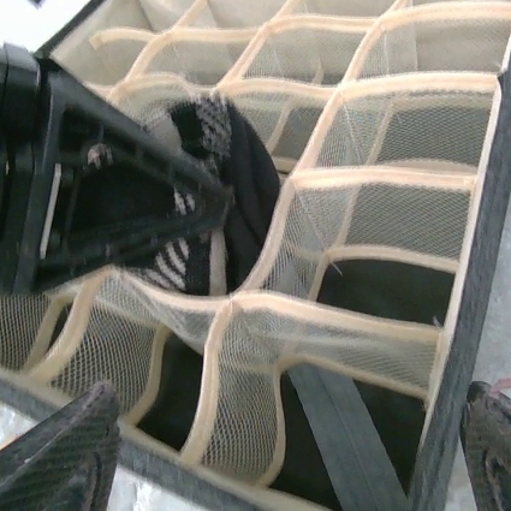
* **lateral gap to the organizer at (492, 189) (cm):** 6.9 to the right
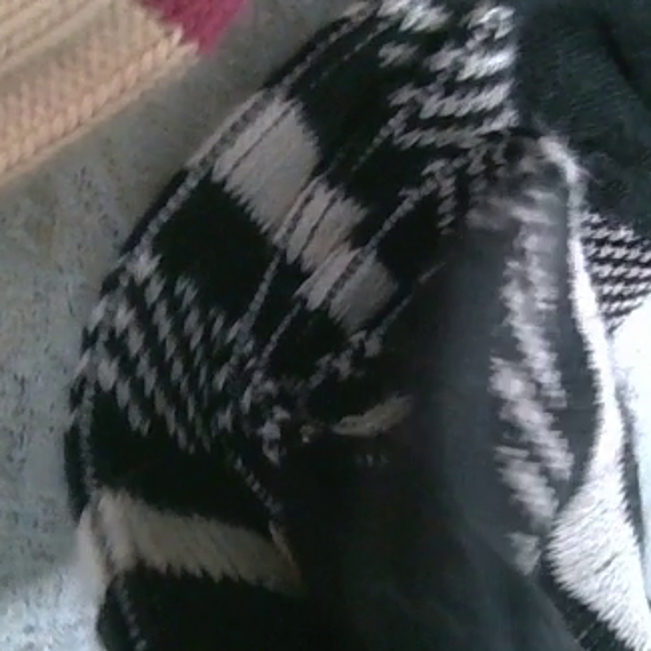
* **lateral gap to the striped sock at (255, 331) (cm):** 1.4 to the left
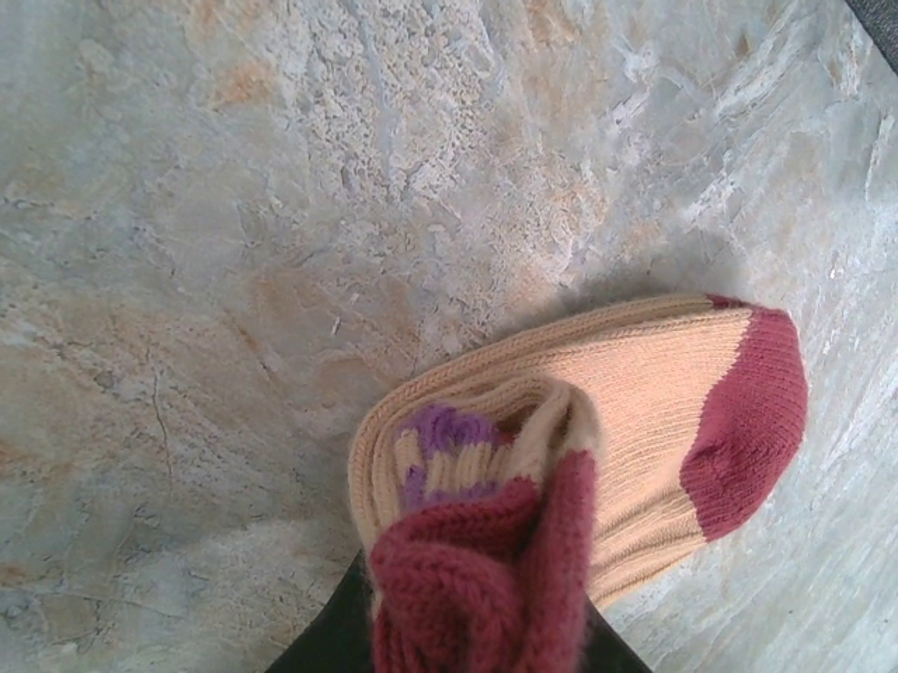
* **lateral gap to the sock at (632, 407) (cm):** 3.9 to the right
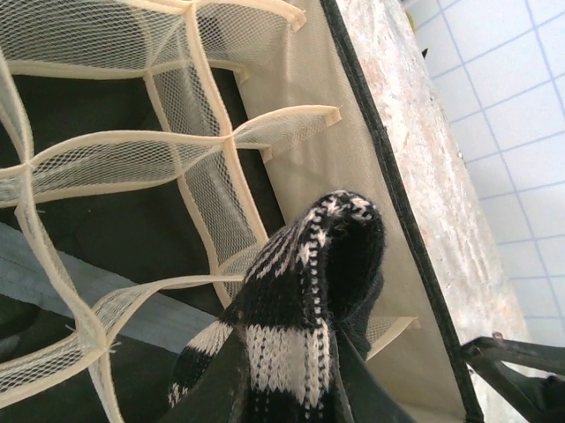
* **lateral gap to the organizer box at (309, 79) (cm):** 1.5 to the right
